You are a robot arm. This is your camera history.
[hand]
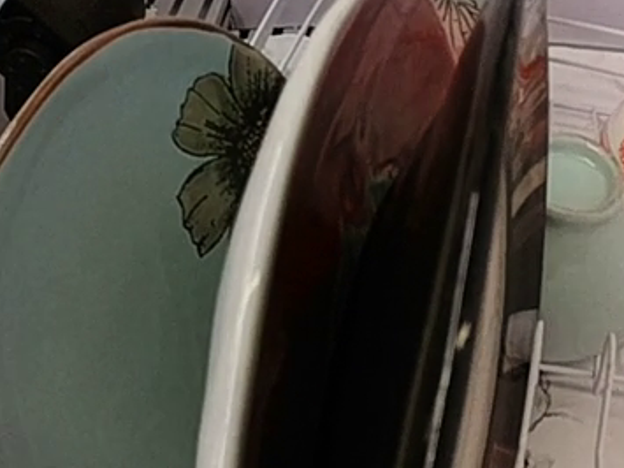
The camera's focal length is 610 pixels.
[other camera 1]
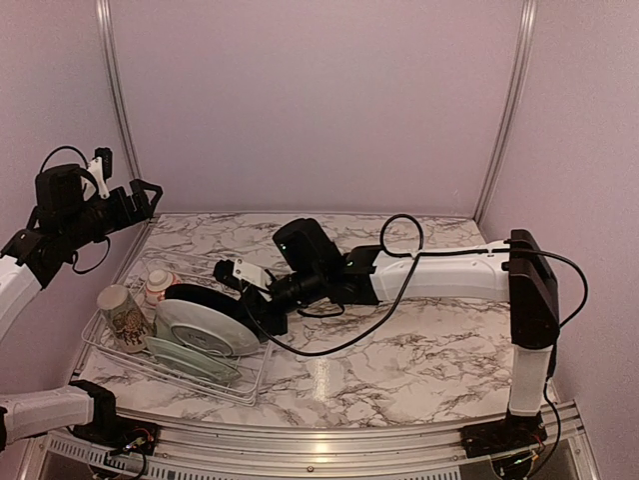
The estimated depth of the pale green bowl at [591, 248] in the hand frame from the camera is 0.235 m.
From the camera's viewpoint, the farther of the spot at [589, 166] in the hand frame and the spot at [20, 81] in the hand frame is the spot at [20, 81] in the hand frame.
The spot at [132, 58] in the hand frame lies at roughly 0.141 m from the camera.
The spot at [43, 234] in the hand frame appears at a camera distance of 0.123 m.
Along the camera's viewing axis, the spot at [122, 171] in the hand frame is 0.139 m out.
